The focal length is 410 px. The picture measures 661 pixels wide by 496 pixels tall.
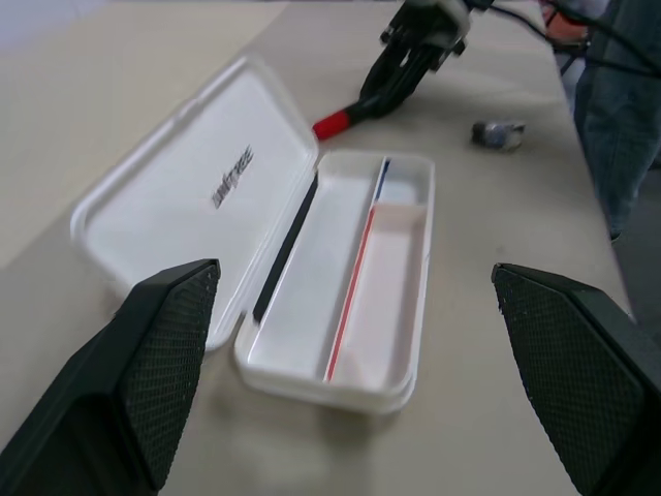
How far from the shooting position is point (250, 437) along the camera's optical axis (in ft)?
0.60

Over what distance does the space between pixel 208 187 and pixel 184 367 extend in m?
0.15

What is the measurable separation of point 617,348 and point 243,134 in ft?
0.74

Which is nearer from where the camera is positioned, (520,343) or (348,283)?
(520,343)

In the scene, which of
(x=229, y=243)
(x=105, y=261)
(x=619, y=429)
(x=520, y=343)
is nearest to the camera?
(x=619, y=429)

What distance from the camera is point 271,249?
23.1 cm

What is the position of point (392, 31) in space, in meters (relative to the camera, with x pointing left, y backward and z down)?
(-0.058, -0.364, -0.197)

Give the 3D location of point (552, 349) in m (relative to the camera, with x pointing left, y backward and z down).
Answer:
(-0.043, -0.077, 0.019)

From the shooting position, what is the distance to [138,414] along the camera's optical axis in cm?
6.2

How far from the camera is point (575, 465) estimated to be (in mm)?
69

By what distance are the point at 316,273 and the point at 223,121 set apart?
0.10 metres

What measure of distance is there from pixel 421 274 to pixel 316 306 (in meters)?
0.06

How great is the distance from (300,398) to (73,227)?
121 millimetres

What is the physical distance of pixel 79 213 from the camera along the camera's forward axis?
0.517 feet

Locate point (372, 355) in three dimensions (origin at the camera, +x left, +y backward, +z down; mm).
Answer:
(-22, -202, 53)

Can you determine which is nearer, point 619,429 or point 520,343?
point 619,429

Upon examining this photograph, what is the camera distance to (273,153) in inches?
10.60

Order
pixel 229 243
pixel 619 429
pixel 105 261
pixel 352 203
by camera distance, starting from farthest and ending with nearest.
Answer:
pixel 352 203 > pixel 229 243 > pixel 105 261 > pixel 619 429

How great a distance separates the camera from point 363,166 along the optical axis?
1.033ft

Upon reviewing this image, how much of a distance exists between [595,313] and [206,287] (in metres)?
0.08

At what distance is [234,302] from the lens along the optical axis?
19.5cm

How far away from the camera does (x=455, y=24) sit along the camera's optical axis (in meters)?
0.34
